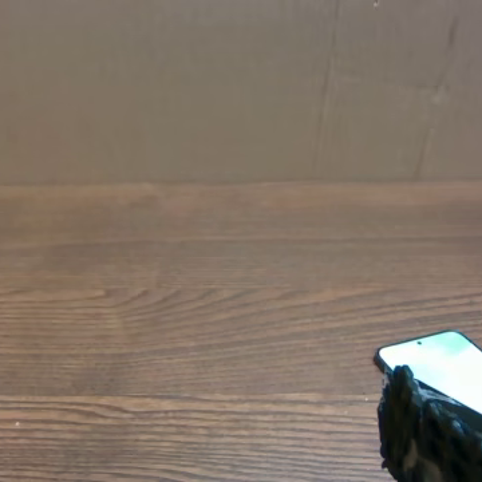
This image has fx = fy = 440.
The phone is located 288mm from the end effector's fingertips.
